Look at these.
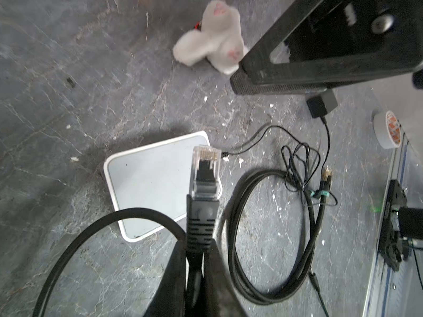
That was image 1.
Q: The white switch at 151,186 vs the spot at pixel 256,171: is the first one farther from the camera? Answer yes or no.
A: no
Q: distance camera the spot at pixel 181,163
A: approx. 17.1 centimetres
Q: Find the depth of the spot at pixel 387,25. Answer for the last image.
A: approx. 9.1 centimetres
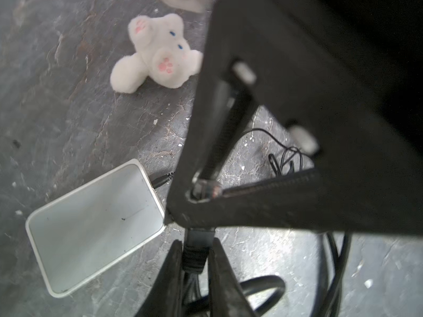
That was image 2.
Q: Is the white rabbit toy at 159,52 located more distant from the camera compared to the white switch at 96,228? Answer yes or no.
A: yes
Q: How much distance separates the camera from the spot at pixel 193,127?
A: approx. 6.5 centimetres
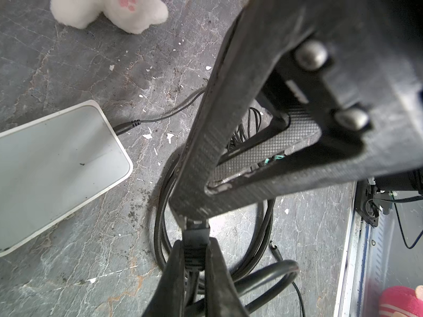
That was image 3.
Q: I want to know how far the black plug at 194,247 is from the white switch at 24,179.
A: approx. 12.7 centimetres
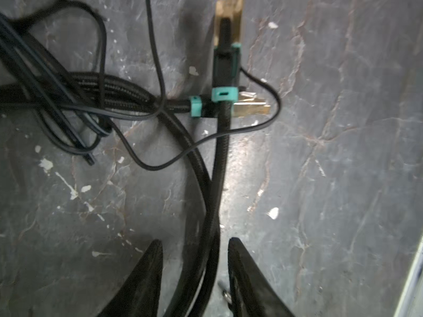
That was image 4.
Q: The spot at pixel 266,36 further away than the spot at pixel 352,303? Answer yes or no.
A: no
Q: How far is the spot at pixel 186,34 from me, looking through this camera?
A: approx. 9.4 centimetres
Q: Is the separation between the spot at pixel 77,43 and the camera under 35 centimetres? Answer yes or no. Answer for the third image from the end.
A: yes
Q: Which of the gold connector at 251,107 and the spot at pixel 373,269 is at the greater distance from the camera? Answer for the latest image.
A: the spot at pixel 373,269
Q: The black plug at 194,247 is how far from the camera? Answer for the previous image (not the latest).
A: approx. 8.6 centimetres
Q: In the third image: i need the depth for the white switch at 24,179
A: approx. 11.2 centimetres
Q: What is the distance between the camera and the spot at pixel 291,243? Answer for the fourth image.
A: approx. 13.0 centimetres
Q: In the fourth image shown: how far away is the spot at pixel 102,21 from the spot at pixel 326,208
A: approx. 17.6 centimetres
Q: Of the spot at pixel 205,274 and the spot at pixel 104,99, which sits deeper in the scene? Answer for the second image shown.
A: the spot at pixel 104,99
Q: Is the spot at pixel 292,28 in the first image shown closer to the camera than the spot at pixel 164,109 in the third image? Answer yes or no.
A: yes
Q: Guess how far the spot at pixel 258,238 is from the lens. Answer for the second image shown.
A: approx. 20.0 centimetres
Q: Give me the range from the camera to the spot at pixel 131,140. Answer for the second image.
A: approx. 18.9 centimetres
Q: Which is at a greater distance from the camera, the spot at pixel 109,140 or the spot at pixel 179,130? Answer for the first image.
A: the spot at pixel 179,130
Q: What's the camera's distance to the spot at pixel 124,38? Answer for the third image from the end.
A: approx. 20.9 centimetres
